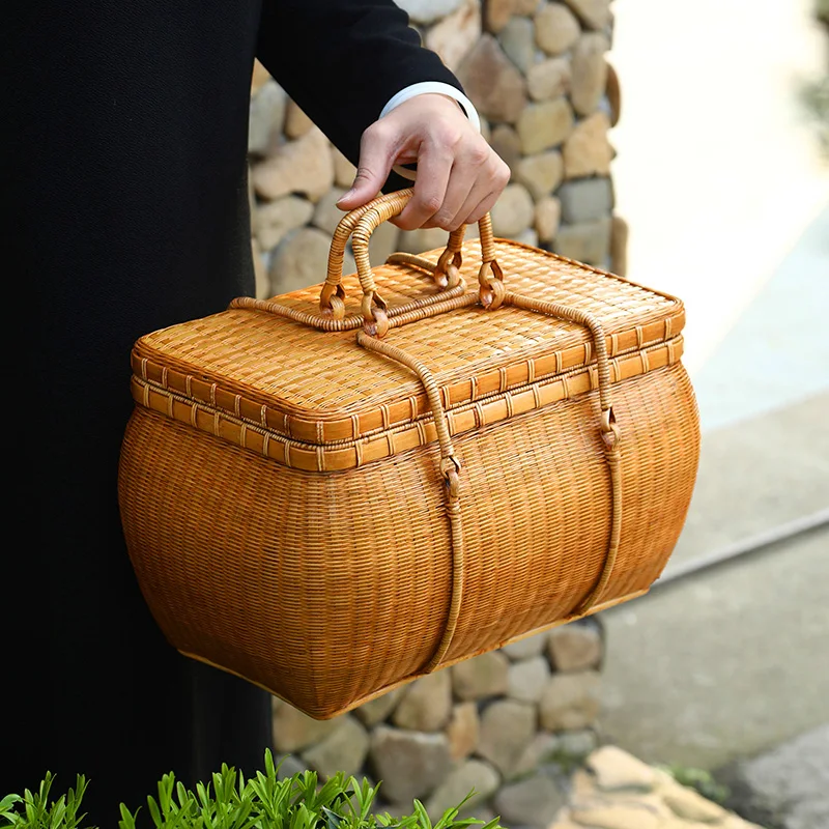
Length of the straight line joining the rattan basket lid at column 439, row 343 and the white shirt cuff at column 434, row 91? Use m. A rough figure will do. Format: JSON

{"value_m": 0.2}

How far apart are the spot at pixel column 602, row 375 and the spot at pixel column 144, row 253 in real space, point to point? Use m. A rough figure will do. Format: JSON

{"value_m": 0.3}

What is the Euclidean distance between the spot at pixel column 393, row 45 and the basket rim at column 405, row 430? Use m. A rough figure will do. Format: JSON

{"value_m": 0.3}

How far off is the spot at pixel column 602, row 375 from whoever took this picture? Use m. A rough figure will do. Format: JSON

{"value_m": 1.4}

